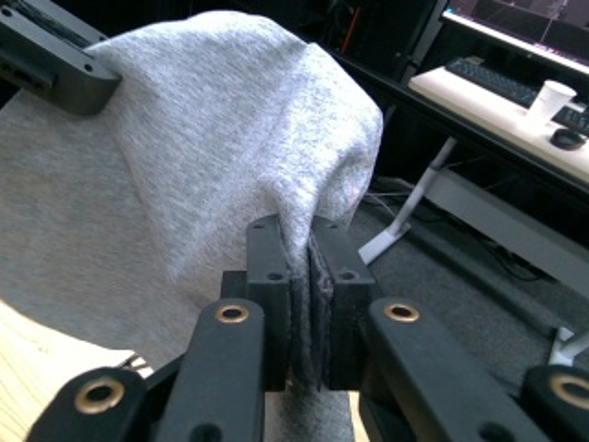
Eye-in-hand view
Tell me if the paper cup at [554, 98] is farther away than the point at [413, 339]. (yes/no) Answer: yes
Estimate the true distance between the paper cup at [554, 98] and the point at [28, 194]. Reply in plain English. Answer: It's about 118.3 cm.
How much distance separates the camera from the point at [560, 135]? Reply in plain English. Answer: About 99.4 cm from the camera.
Estimate the depth separation of the point at [582, 91] relative to the point at [37, 413]. Reply in plain English. Answer: It's 88.6 cm farther away.
Give an estimate of the distance between the point at [28, 131] and the point at [413, 339]. Reply in plain English. Answer: Just about 17.6 cm.
